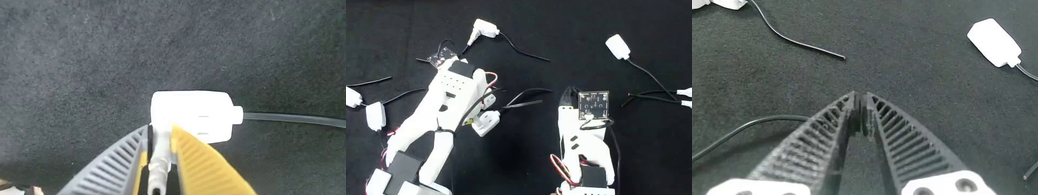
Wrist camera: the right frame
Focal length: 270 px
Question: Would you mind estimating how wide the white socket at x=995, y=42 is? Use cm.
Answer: 3.4

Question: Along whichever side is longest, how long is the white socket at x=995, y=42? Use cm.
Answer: 5.6

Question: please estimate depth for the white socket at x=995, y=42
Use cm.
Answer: 27.2

